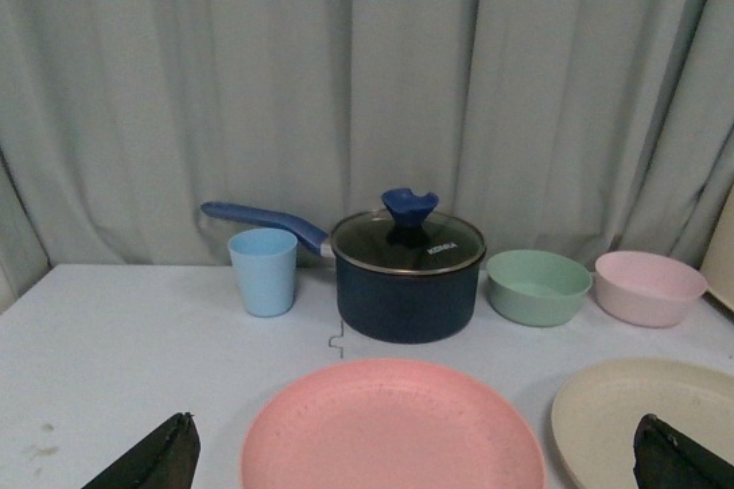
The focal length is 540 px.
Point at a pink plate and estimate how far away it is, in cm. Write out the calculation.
Position in the image: (392, 473)
Edge pixels: (241, 476), (544, 476)
Size in the image = 544 - 241 = 303 px
Actual size ≈ 22.2 cm
Distance from the camera = focal length * actual size / size in the image = 540 * 22.2 / 303 = 39.6 cm
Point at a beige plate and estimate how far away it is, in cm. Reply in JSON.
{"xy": [725, 412], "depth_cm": 46.9}
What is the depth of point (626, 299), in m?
0.601
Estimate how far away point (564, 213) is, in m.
0.669
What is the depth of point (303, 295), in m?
0.667
